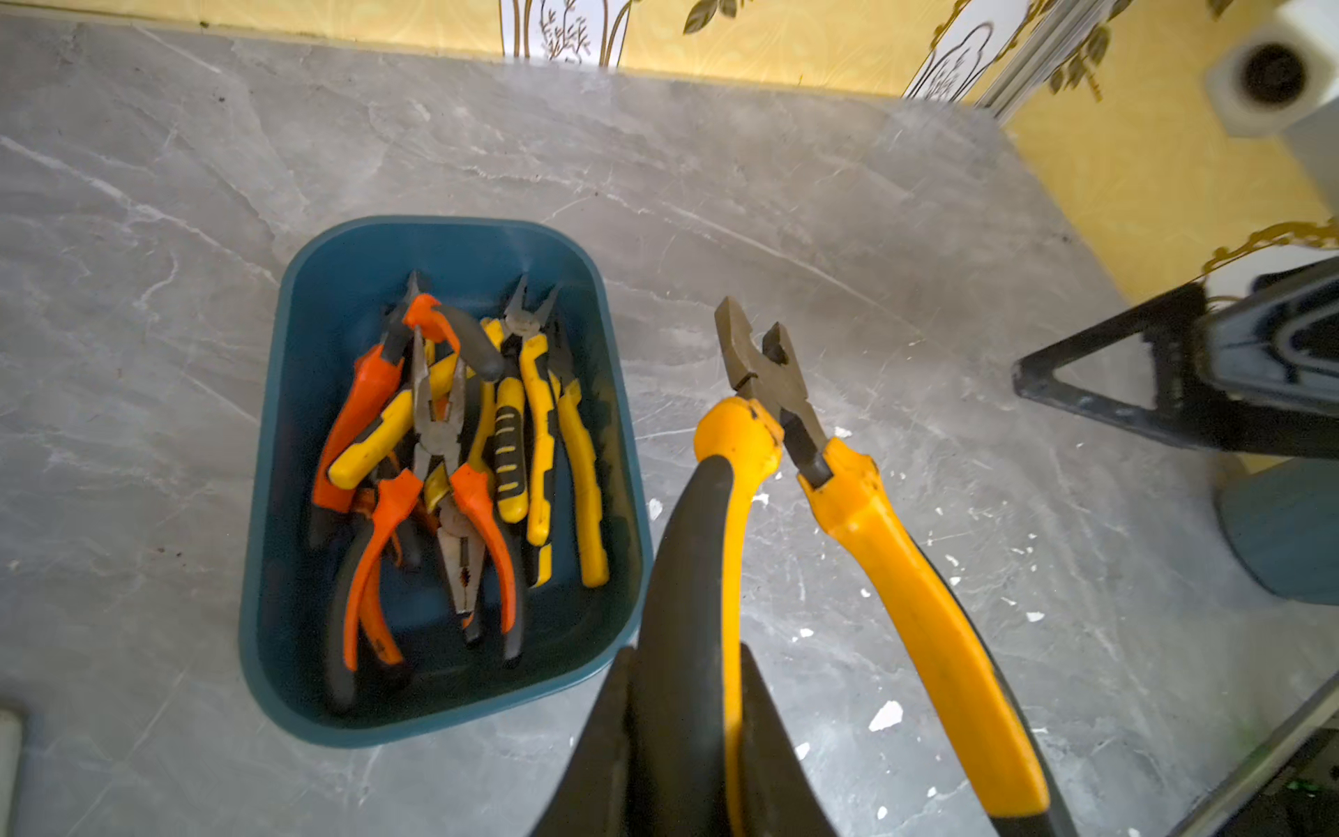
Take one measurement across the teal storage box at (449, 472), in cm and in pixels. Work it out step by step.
Actual span ≈ 24.6 cm
Endpoints: (440, 728), (459, 218)
Span in pixels = sqrt((459 - 440)^2 + (728 - 218)^2) = 510 px
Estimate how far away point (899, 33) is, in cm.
58.9
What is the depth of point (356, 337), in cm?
29.2
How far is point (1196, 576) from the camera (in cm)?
41.5
